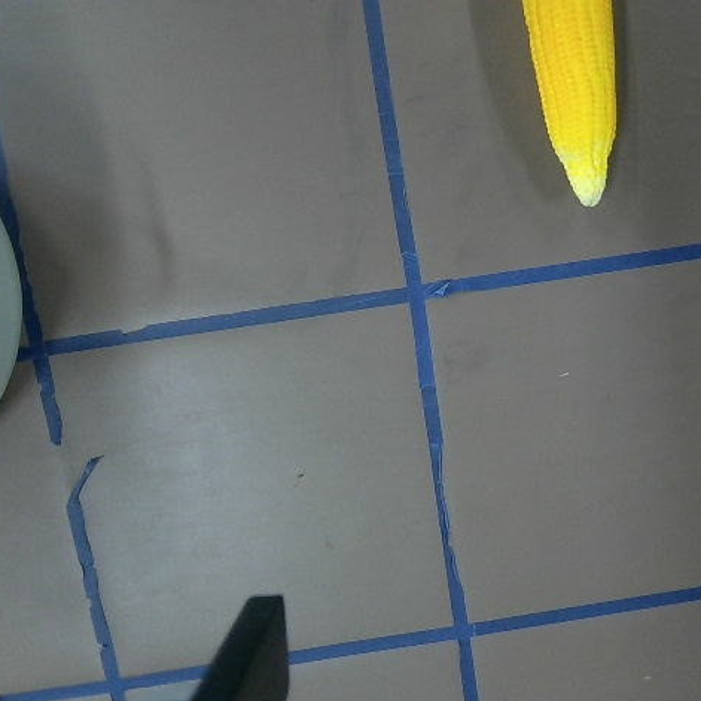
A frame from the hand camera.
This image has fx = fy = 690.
<question>Horizontal and vertical move so the jaws point at the corn near (572,30) (cm)? Format: JSON Use signs: + is right and down.</question>
<answer>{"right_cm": 6.0, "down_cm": -21.9}</answer>
<question>What is the depth gap between the gripper fingertips and the corn near (572,30), along the approach direction only (cm)? Format: JSON</question>
<answer>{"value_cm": 25.5}</answer>
